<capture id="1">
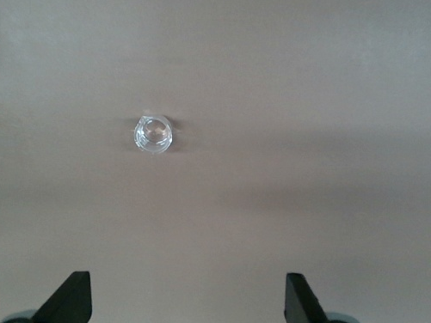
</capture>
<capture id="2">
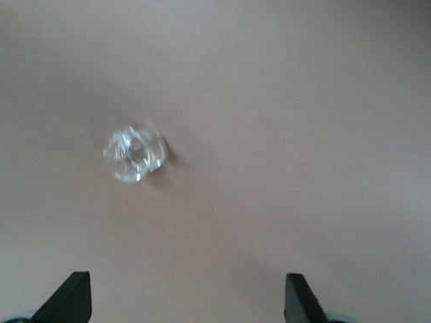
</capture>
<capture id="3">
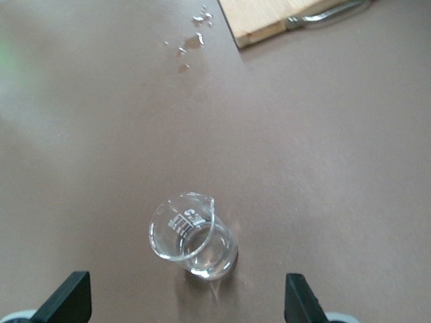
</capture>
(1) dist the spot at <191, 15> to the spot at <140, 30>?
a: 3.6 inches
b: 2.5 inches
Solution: a
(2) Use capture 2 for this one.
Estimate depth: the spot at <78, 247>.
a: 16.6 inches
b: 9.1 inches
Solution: a
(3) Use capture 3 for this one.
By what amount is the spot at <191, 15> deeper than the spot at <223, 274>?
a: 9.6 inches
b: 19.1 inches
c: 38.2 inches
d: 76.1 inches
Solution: a
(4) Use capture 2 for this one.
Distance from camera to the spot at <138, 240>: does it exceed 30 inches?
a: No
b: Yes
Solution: a
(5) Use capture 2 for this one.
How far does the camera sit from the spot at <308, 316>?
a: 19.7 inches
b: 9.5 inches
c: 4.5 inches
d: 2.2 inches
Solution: c
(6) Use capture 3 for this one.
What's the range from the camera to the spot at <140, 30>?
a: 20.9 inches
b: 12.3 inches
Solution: a
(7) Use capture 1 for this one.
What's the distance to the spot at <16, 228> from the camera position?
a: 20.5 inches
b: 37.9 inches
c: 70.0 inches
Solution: a
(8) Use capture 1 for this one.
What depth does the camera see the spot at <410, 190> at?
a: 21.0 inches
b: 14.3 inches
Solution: a
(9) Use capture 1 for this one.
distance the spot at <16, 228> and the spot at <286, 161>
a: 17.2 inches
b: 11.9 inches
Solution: a
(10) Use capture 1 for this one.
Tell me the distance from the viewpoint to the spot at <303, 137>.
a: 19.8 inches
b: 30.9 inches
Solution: a
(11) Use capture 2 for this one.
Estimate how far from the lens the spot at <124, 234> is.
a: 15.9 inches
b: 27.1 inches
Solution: a
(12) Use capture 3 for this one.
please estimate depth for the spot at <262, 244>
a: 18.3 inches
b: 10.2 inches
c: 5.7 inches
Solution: b
